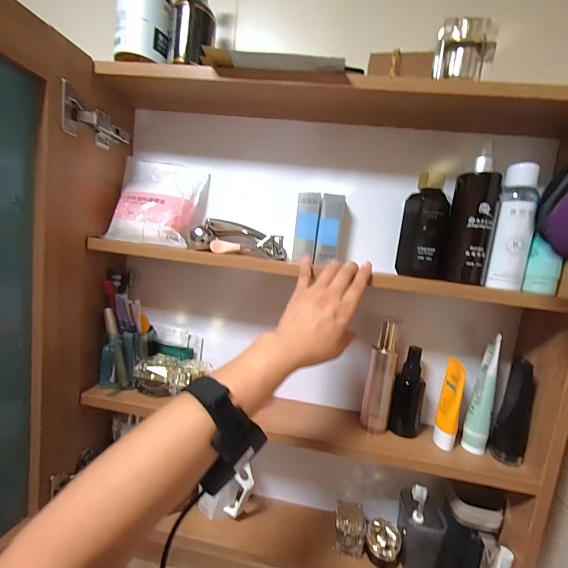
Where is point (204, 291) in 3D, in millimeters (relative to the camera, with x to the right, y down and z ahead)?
(-140, 12, 518)

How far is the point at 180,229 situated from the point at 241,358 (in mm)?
270

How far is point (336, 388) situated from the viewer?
50.3 cm

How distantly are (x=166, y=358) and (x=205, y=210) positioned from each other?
259mm

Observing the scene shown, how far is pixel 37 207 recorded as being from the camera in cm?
35.4

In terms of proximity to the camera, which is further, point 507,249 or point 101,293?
point 101,293

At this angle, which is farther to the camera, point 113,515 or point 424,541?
point 424,541

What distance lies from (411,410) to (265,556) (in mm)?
339

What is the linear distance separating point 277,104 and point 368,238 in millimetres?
251

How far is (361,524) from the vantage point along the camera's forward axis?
46.1 cm

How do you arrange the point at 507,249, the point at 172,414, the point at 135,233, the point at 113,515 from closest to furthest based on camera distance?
the point at 113,515
the point at 172,414
the point at 507,249
the point at 135,233

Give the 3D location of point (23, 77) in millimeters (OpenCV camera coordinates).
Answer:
(-291, -231, 329)

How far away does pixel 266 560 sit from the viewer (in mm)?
479

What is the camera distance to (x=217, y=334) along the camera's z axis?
1.730 feet

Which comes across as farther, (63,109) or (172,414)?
(63,109)

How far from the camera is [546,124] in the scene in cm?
39.8

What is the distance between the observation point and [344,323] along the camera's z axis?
0.333 metres

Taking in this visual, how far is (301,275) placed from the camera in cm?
37.8

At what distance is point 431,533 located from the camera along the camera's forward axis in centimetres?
43.1

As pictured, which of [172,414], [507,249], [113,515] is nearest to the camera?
[113,515]

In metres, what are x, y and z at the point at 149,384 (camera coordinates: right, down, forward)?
(-0.223, 0.166, 0.487)

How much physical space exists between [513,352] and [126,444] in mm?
528
